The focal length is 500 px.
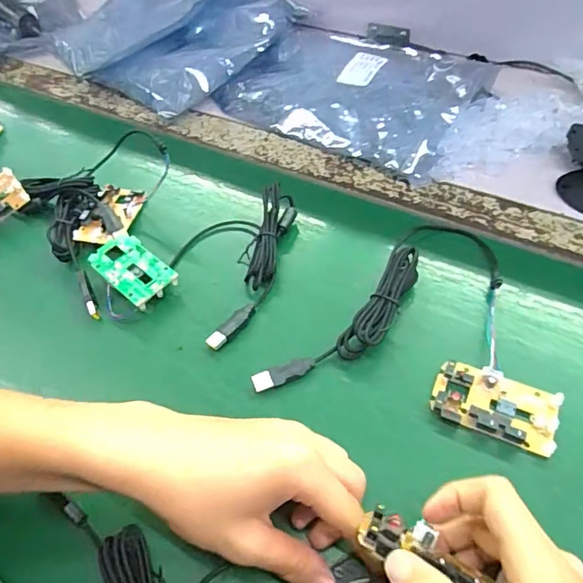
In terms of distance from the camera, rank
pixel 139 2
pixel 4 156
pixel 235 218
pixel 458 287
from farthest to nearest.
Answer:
1. pixel 139 2
2. pixel 4 156
3. pixel 235 218
4. pixel 458 287

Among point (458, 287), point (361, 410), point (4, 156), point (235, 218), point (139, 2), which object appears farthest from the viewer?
point (139, 2)

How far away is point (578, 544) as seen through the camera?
12.05 inches

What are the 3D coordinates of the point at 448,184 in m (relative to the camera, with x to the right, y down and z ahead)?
(0.153, -0.105, 0.483)

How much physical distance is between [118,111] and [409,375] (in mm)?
485

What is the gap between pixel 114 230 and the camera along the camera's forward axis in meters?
0.468

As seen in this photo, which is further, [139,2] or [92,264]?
[139,2]

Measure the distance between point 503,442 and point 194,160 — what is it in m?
0.408

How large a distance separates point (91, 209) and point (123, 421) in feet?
0.892

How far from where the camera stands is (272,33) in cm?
64.3

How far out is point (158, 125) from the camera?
584mm

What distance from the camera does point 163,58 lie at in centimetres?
61.8

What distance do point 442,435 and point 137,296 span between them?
0.260 meters

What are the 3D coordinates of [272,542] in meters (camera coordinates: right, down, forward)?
(-0.010, 0.134, 0.270)

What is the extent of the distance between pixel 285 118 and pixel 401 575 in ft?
1.532

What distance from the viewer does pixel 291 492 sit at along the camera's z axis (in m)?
0.262

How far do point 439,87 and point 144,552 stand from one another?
0.500 metres

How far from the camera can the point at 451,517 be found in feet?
0.890

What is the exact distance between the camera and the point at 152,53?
62.7cm

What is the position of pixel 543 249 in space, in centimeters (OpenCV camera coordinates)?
(21.7, -3.7, 43.0)

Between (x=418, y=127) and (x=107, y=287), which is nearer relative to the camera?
(x=107, y=287)

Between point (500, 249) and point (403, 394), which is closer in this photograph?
point (403, 394)

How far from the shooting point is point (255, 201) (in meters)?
0.491
